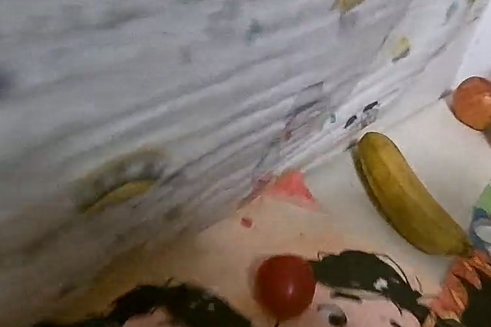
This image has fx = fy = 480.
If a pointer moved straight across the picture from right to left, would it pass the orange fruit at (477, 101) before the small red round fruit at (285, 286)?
yes
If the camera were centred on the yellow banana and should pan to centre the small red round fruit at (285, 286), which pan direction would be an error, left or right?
right
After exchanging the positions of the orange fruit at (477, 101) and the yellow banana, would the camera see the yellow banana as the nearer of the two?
no
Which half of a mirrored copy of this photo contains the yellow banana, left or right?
left
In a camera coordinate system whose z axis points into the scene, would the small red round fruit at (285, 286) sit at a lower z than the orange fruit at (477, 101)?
yes
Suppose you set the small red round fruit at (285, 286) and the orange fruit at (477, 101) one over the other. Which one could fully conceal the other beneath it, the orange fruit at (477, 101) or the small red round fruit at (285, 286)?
the orange fruit
